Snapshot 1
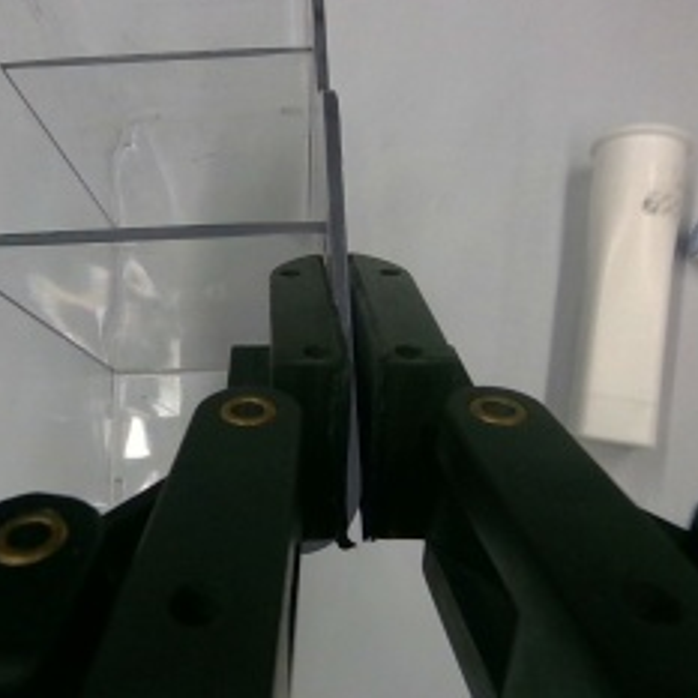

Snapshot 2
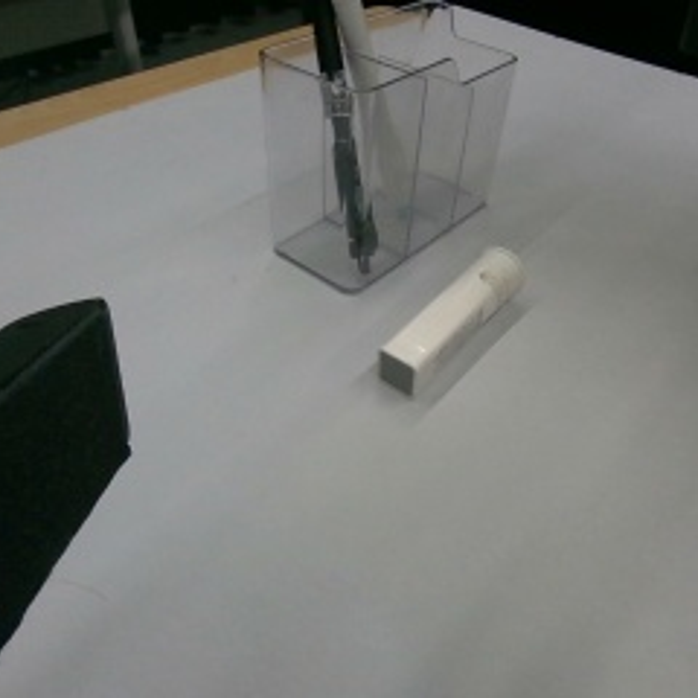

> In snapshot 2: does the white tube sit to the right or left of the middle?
Right.
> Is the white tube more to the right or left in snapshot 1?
Right.
